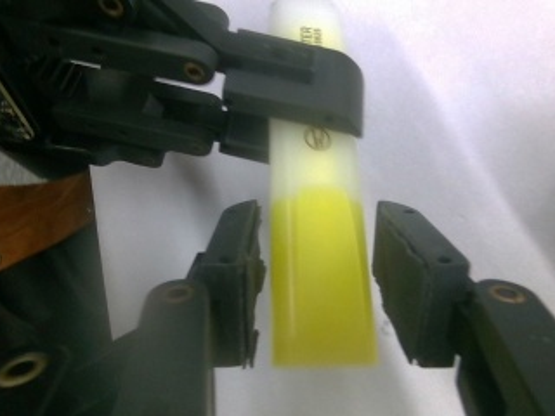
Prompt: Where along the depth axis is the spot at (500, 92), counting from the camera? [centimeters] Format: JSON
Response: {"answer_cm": 16.6}

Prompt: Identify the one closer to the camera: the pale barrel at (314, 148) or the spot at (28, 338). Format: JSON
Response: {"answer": "pale barrel at (314, 148)"}

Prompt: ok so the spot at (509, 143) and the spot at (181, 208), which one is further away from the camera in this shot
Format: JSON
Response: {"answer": "spot at (181, 208)"}

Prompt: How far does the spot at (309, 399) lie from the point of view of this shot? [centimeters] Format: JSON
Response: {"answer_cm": 14.7}

